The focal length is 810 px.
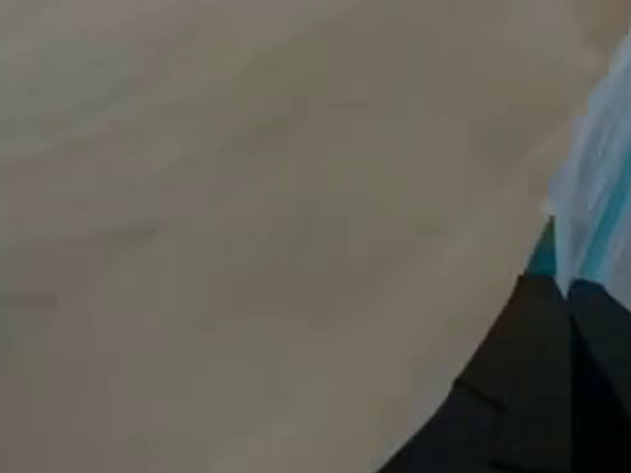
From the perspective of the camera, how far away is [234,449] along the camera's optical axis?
0.168 m

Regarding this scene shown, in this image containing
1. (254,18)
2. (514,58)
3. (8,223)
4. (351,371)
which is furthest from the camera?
(514,58)

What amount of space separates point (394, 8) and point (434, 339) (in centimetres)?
8.2

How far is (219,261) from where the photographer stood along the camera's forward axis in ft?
0.535

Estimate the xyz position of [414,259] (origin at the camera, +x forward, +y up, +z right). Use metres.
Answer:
(0.198, -0.005, 0.024)

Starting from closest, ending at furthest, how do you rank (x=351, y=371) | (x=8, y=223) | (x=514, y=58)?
1. (x=8, y=223)
2. (x=351, y=371)
3. (x=514, y=58)

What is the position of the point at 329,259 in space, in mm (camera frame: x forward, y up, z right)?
(181, -5, 4)

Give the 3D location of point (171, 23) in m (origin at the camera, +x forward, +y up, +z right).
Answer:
(0.153, 0.039, -0.025)

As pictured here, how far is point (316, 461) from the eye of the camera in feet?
0.593

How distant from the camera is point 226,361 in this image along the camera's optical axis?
16.5 cm

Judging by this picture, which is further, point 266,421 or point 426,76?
point 426,76

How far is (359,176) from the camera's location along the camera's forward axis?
0.185 meters

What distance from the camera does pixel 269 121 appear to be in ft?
0.553

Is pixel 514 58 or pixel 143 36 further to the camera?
pixel 514 58

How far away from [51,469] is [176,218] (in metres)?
0.045

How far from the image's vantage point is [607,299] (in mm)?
93

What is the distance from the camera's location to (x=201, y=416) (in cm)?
16.3

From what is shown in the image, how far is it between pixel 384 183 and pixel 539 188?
0.209 feet

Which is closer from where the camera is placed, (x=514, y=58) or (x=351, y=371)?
(x=351, y=371)

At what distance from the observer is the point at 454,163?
206 millimetres

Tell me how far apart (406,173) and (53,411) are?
0.091 m
